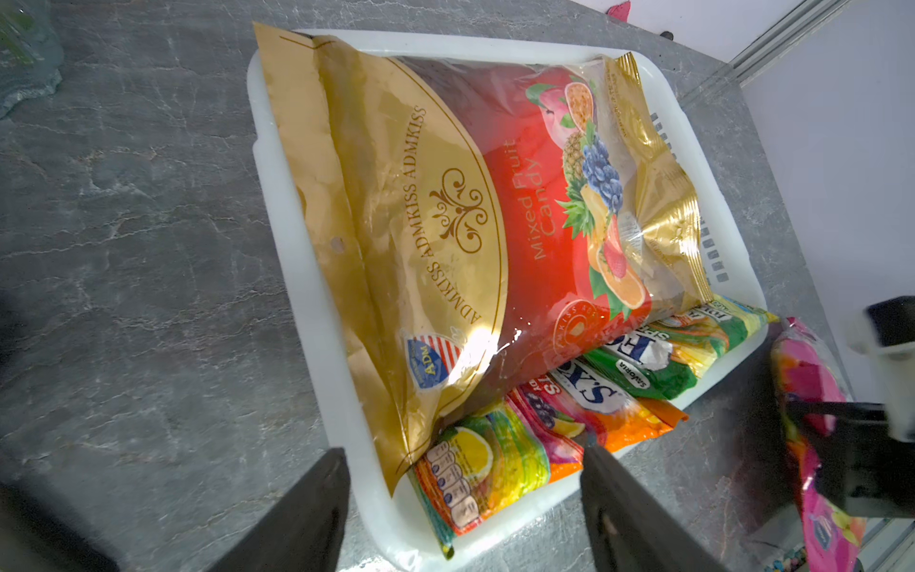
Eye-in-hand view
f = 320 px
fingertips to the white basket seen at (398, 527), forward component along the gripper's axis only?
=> 0.015 meters
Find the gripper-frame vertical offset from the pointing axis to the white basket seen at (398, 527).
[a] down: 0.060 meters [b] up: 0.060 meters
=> [a]
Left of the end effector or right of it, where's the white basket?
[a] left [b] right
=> [a]
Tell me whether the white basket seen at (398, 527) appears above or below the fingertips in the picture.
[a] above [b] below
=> [b]
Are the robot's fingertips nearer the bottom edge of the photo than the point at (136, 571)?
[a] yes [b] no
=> [b]
